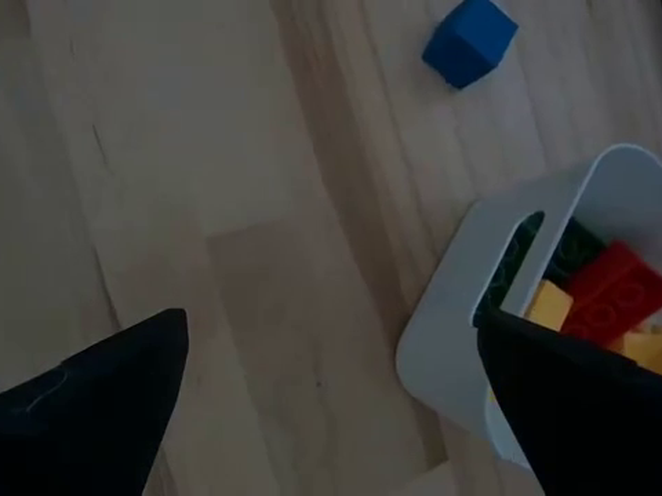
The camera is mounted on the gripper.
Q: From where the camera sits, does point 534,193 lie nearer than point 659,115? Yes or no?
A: yes
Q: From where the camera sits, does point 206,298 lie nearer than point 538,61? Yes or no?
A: yes
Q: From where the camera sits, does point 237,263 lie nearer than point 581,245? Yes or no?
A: yes
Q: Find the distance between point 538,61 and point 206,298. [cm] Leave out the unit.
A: 24.2
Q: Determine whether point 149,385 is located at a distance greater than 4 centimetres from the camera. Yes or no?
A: yes
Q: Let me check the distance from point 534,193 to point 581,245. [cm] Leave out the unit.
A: 5.6
